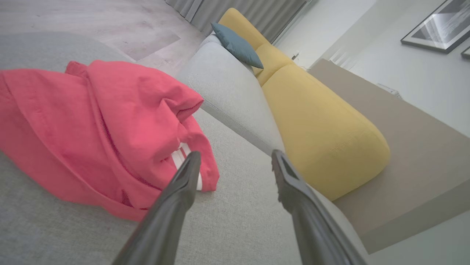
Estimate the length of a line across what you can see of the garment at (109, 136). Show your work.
Physical span ≈ 14.5 cm
Edges: (109, 61), (109, 212)
Span in the image = 212 - 61 = 151 px
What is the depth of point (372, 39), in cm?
165.0
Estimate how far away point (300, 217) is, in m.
0.067
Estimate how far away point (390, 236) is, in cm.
74.6
